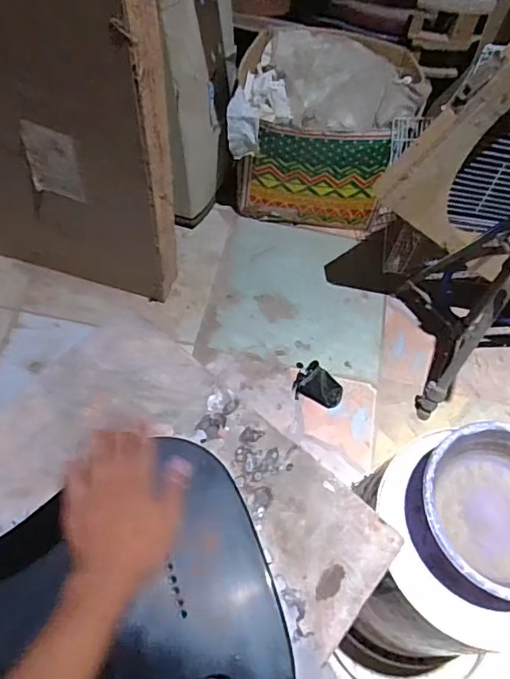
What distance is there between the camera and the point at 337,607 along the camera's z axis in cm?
53.6

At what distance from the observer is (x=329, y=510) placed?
1.919ft

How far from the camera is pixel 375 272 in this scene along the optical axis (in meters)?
1.238

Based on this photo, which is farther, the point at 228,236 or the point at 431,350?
the point at 228,236

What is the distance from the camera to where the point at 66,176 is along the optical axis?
3.152 ft

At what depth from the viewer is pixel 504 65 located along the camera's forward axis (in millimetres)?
800

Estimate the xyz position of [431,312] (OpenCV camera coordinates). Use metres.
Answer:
(0.392, -0.059, 1.165)

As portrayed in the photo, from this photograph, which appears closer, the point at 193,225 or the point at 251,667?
the point at 251,667

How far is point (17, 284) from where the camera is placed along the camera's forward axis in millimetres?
1194

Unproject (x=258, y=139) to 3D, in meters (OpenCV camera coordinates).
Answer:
(0.006, -0.416, 1.089)

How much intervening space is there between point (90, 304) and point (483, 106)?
0.855 m

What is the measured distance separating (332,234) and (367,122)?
29.4 centimetres

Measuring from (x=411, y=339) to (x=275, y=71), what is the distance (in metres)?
0.677

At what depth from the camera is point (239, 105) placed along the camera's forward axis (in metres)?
1.073

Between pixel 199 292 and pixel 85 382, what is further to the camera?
pixel 199 292

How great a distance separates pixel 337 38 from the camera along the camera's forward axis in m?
1.194

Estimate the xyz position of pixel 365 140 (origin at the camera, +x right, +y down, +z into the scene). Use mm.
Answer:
(230, -413, 1091)

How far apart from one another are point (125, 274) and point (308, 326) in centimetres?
42.1

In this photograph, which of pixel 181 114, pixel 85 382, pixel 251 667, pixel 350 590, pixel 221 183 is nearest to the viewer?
pixel 251 667

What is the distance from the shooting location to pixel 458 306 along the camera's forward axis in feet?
4.076

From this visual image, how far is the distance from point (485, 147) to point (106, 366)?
31.52 inches

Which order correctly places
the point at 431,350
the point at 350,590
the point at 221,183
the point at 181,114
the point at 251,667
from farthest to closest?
the point at 221,183
the point at 431,350
the point at 181,114
the point at 350,590
the point at 251,667

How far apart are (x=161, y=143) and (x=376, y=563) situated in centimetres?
70.6
